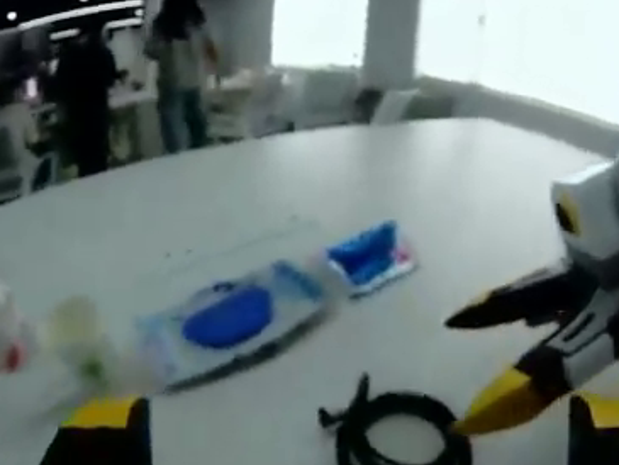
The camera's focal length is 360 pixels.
**Quick one: depth of point (126,143)?
1) 16.7 meters
2) 9.2 meters
3) 5.0 meters
4) 2.8 meters**
4)

**Any idea how far point (126,143) is from point (100,353)?
1) 5.9 meters
2) 3.0 meters**
2)

**camera to point (514,51) distance pls
1) 1.9 meters
2) 0.5 meters
3) 1.0 meters
4) 0.3 meters**
1)

**Report the point-to-point distance between point (260,119) and point (514,51).
1) 1.9 meters
2) 0.2 meters
3) 0.4 meters
4) 0.9 meters**
1)

**What's the distance from my viewpoint to point (100,353)?
1) 0.3 meters
2) 2.4 meters
3) 0.6 meters
4) 1.2 meters**
1)

**How far does the camera sit from point (260,119)?
1) 11.9 meters
2) 25.2 meters
3) 5.6 meters
4) 2.6 meters**
4)

